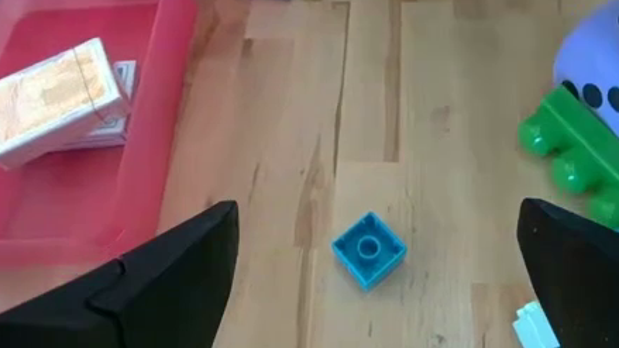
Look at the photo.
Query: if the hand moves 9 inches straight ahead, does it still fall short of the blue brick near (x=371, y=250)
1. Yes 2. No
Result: 2. No
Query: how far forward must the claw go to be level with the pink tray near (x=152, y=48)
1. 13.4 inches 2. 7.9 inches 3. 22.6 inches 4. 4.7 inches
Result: 2. 7.9 inches
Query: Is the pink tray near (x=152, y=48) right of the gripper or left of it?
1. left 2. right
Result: 1. left
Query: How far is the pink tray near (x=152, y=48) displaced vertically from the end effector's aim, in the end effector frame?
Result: 0.4 inches up
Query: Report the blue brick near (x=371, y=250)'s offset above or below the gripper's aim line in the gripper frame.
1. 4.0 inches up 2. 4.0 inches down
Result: 2. 4.0 inches down
